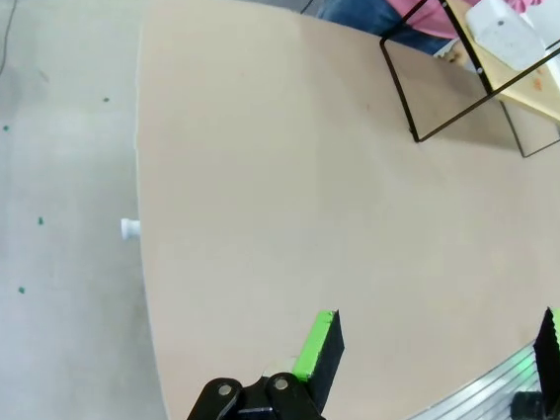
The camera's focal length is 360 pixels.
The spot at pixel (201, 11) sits 19.0 inches from the camera.
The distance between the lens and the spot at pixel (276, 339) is 13.5 inches.
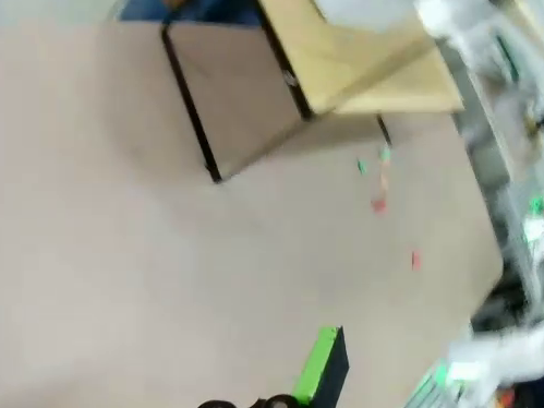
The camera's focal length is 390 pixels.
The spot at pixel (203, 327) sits 15.4 inches from the camera.
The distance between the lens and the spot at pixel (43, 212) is 12.2 inches.
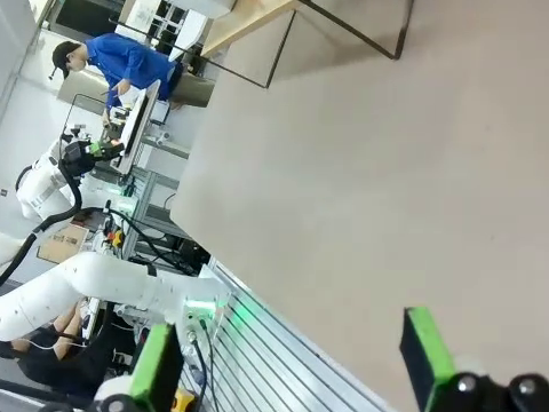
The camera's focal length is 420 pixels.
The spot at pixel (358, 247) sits 18.9 inches from the camera.
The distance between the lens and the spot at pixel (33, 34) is 170.8 inches.
